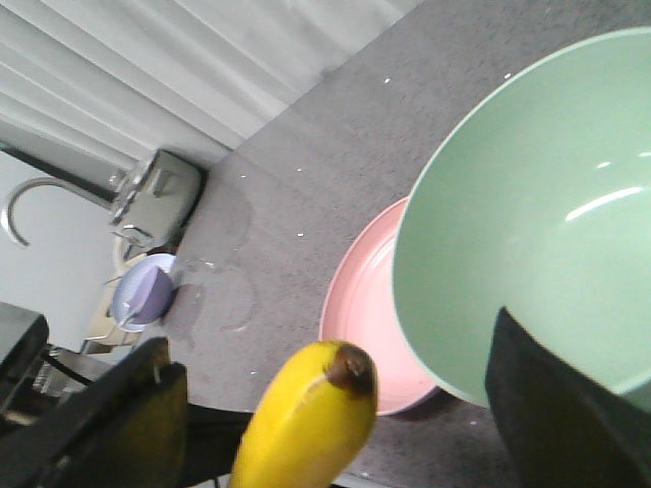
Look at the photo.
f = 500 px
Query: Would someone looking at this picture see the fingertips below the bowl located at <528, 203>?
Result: yep
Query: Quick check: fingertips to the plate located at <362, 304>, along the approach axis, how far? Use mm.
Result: 327mm
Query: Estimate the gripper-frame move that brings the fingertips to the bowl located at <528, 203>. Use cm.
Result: 12.9cm to the right, 2.6cm down and 21.4cm forward
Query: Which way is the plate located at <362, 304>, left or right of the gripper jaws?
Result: right
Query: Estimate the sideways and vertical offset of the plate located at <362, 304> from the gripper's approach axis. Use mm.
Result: 33mm to the right and 162mm down
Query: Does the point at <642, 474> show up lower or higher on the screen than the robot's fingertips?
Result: lower
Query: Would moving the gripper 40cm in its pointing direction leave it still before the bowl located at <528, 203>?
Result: nope
